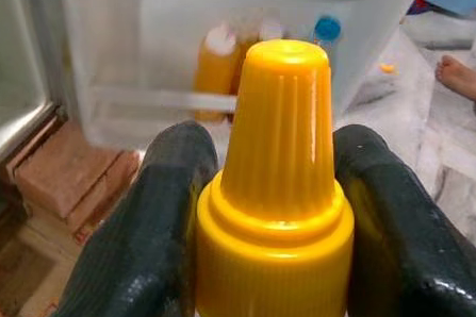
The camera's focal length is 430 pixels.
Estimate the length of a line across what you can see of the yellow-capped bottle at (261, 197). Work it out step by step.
True size ~ 2.5 cm
Edge pixels: (201, 194), (348, 202)
Apparent size = sqrt((348 - 201)**2 + (202 - 194)**2) = 147 px
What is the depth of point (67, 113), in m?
0.686
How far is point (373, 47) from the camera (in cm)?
46.4
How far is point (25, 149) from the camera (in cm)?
64.8
